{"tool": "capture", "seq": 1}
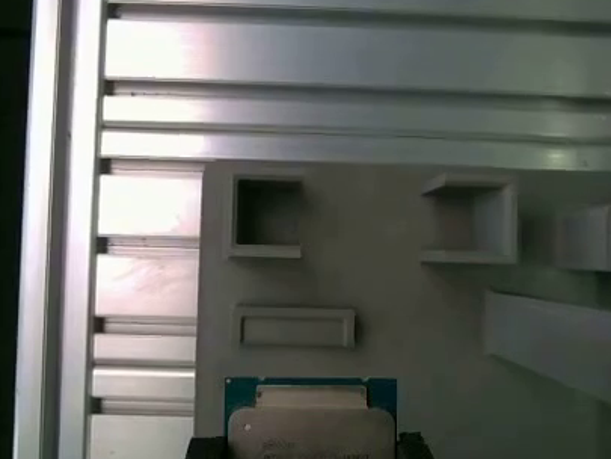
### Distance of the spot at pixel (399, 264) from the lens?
0.299 m.

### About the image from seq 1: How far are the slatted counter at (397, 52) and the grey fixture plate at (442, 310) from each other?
0.133 m.

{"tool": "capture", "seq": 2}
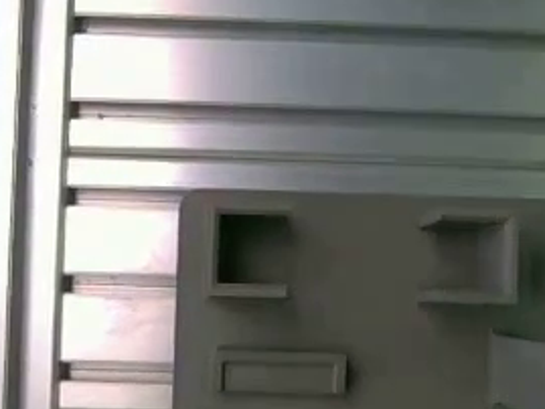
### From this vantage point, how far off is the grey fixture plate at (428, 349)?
0.359 m.

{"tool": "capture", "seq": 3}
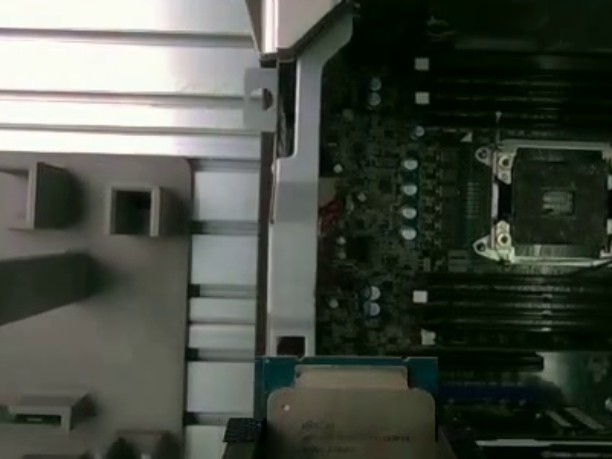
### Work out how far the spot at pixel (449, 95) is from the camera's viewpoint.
0.360 m.

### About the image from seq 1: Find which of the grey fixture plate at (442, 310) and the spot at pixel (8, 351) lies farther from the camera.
The spot at pixel (8, 351).

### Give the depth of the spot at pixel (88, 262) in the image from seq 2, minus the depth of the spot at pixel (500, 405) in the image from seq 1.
0.065 m.

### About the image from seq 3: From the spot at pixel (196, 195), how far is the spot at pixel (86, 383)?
0.133 m.

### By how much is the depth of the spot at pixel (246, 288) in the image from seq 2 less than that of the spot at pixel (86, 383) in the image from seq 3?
0.054 m.

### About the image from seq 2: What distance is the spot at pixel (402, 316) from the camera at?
0.361 m.

